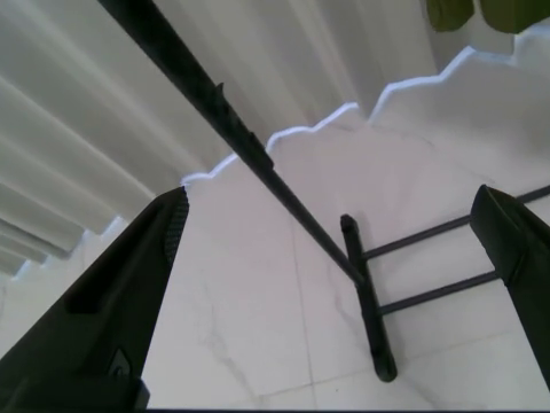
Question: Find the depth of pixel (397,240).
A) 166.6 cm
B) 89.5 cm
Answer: B

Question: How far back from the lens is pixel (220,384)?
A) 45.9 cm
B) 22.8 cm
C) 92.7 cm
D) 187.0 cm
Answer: C

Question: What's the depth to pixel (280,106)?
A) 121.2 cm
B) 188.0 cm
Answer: A

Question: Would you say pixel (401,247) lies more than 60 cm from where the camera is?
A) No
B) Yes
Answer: B

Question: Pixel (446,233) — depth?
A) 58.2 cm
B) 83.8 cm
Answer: B

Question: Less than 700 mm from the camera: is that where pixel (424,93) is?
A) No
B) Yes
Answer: A

